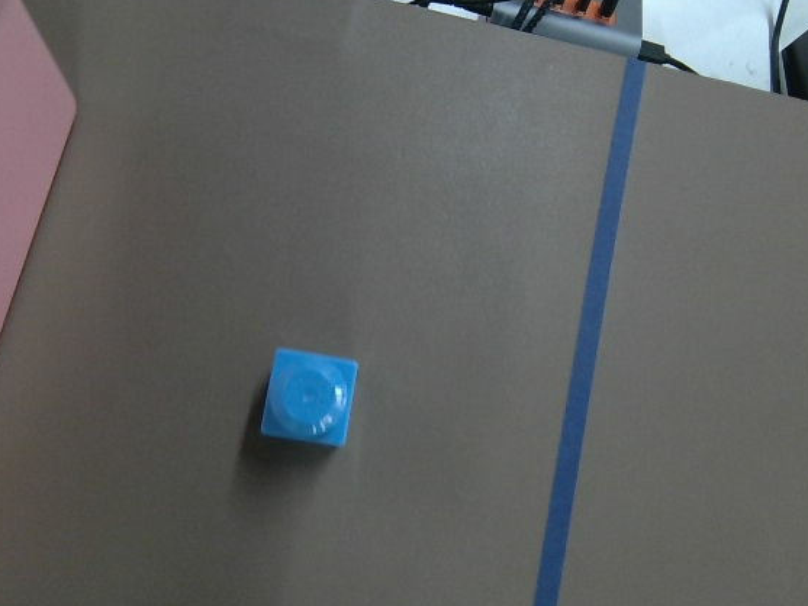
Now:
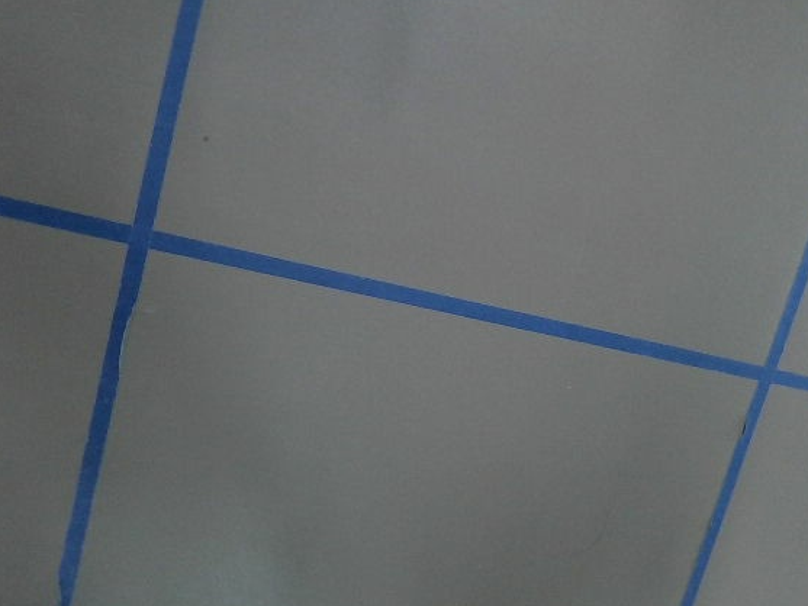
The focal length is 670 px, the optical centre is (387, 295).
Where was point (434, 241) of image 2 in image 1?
out of view
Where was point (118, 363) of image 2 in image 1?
out of view
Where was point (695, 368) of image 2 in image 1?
out of view
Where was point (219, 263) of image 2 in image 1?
out of view
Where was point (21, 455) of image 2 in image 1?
out of view
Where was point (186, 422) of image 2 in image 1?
out of view
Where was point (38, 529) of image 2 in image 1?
out of view
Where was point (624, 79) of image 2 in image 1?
out of view
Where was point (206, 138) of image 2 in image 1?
out of view
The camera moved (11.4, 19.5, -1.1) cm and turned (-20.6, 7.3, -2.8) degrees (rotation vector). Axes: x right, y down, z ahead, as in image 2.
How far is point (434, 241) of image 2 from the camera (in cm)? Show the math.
Match in image 1: out of view, so can't triangulate
Estimated depth ≈ 37.8 cm
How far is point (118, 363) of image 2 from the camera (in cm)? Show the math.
Match in image 1: out of view, so can't triangulate
Estimated depth ≈ 35.2 cm
